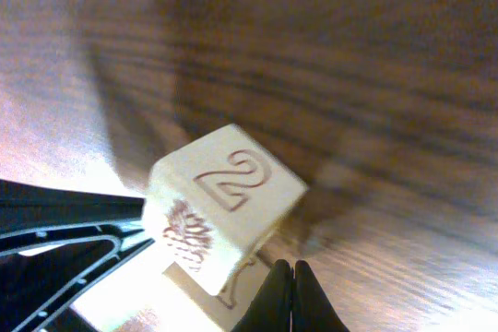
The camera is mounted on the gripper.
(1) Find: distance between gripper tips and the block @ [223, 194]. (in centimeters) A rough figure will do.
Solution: 4
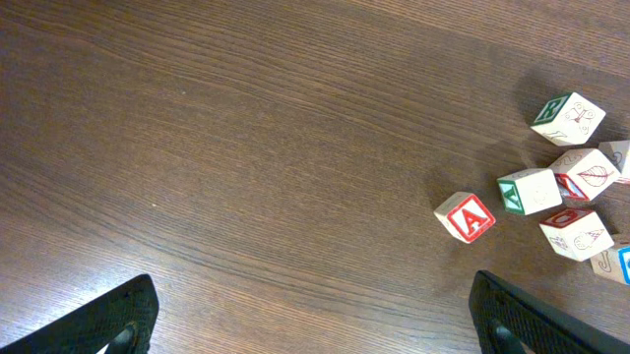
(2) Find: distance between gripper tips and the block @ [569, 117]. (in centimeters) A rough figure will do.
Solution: 27
